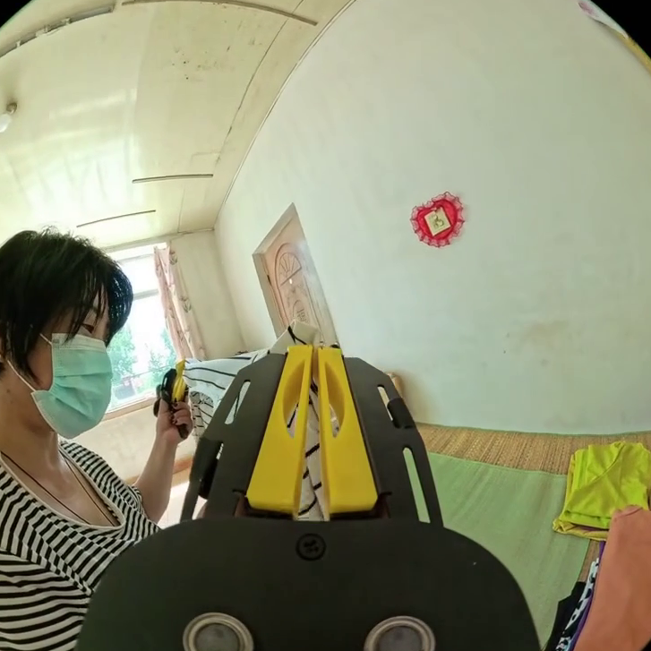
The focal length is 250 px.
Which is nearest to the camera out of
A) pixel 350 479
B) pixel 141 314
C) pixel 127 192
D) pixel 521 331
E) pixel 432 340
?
pixel 350 479

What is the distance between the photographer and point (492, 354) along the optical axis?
1.079m

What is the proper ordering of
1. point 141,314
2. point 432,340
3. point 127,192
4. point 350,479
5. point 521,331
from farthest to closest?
point 141,314, point 127,192, point 432,340, point 521,331, point 350,479

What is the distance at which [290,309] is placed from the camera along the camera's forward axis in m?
2.646

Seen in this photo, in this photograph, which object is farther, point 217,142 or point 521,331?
point 217,142

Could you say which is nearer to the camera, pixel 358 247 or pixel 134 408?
pixel 358 247

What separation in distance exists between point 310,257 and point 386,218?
0.888 m

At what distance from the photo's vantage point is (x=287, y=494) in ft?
0.182

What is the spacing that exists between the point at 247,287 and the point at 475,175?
9.235 feet

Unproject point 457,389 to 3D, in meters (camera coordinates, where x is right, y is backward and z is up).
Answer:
(0.744, -1.276, -0.338)

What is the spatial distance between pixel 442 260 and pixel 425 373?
66.4 cm

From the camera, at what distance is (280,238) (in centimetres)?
246.2

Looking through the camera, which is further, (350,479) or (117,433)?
(117,433)

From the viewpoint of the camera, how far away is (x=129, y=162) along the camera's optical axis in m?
1.738

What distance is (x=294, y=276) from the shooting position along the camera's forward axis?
2436mm

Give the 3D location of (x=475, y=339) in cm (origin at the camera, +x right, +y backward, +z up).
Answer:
(75.5, -113.9, -5.5)

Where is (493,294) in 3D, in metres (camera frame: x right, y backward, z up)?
(0.775, -1.020, 0.162)

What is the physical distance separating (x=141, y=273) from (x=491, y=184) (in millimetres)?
4051

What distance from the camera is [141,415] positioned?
2610mm

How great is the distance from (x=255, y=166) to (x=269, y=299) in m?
1.500

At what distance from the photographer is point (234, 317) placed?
12.048 ft

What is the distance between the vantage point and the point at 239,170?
2.636 metres

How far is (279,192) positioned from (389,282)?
1.402 meters
